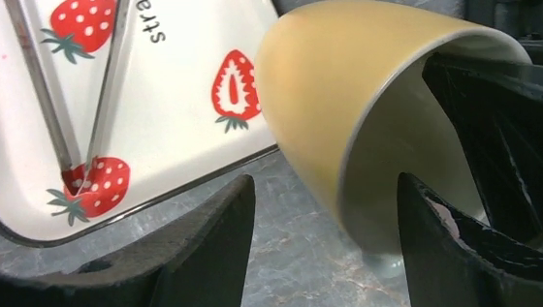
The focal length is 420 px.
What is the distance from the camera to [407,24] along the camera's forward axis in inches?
4.67

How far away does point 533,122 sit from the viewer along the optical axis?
10.9 cm

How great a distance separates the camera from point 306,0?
36.9 centimetres

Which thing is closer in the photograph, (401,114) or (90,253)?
(401,114)

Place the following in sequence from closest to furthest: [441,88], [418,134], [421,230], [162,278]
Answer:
[162,278] → [421,230] → [441,88] → [418,134]

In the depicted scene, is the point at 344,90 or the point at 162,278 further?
the point at 344,90

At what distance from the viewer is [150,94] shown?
359 mm

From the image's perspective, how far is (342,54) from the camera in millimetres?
123

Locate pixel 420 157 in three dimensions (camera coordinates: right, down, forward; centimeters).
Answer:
(6.5, 0.2, 17.7)

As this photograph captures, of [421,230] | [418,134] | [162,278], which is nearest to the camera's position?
[162,278]

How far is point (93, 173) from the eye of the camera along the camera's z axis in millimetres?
355

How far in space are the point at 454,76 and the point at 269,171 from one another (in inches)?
9.47

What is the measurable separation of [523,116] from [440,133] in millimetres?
60

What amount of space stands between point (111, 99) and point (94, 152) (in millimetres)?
45

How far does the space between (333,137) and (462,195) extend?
76mm

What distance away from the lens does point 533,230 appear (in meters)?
0.120

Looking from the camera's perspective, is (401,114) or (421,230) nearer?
(421,230)

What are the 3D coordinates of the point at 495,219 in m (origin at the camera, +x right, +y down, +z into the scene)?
(0.076, 0.022, 0.133)

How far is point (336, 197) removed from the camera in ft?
0.380

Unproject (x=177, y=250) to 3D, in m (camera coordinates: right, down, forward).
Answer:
(-0.018, 0.019, 0.087)

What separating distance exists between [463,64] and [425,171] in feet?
0.182

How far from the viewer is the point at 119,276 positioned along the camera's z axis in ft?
0.230

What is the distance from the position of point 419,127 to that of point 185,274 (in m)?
0.133
